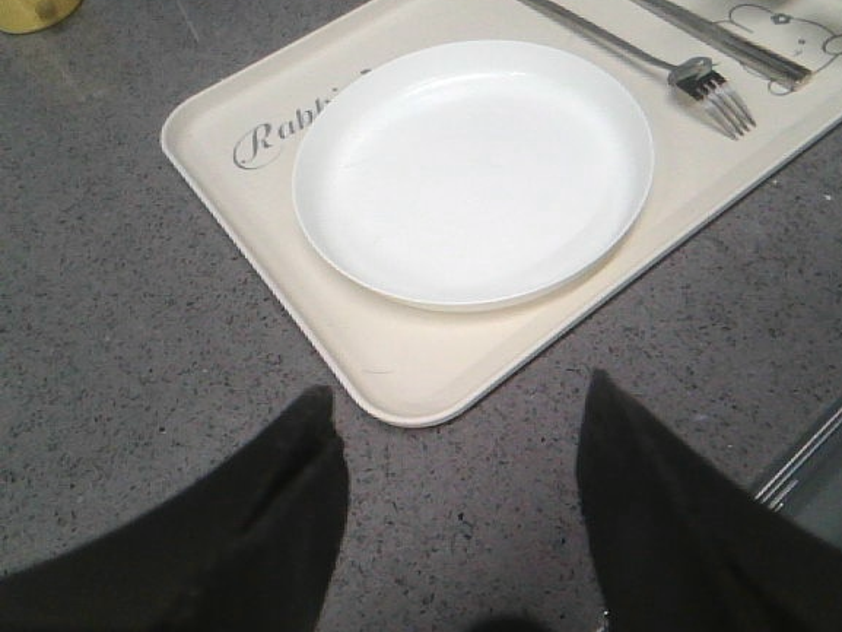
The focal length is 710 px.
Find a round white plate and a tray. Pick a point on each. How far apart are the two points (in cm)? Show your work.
Round white plate: pixel (474, 172), depth ≈ 37.8 cm
Tray: pixel (416, 367), depth ≈ 31.5 cm
Offset in the image plane ≈ 9.8 cm
Depth offset = 37.8 - 31.5 = 6.3 cm
Straight-line distance = √(offset in the image plane² + depth offset²) = √(9.8² + 6.3²) = 11.7 cm
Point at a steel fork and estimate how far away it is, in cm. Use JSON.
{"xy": [695, 78], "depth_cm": 38.7}
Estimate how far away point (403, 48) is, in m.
0.450
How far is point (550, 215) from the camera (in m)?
0.354
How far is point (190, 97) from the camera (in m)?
0.450
